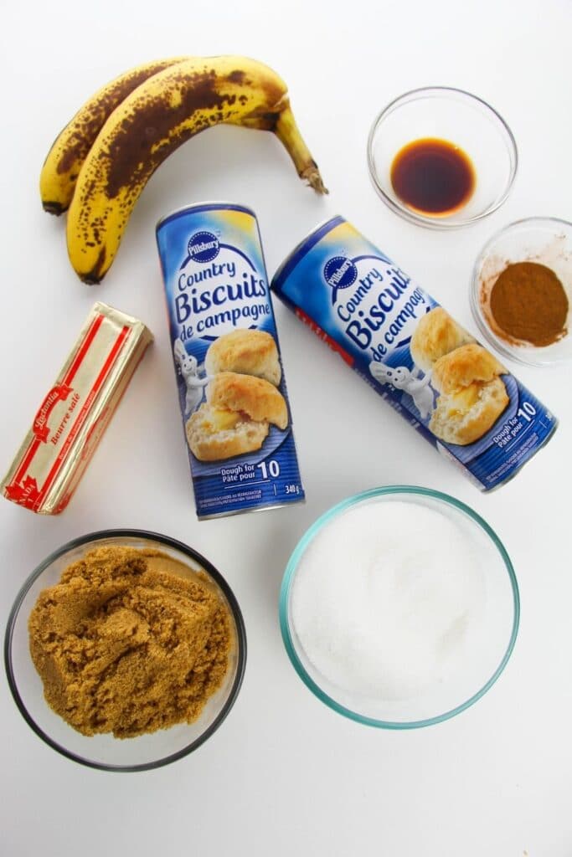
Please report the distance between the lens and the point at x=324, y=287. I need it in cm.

~50.5 cm

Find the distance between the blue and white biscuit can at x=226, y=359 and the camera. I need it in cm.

~49.5 cm

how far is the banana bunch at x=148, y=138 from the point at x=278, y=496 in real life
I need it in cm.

~22.1 cm

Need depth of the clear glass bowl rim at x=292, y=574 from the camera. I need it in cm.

~50.6 cm

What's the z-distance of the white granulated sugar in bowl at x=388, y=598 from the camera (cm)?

~49.0 cm

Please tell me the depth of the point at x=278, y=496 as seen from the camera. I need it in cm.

~48.8 cm

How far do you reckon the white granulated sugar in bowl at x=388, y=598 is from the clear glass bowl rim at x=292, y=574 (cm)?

~5.5 cm

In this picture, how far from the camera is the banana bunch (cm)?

~52.2 cm

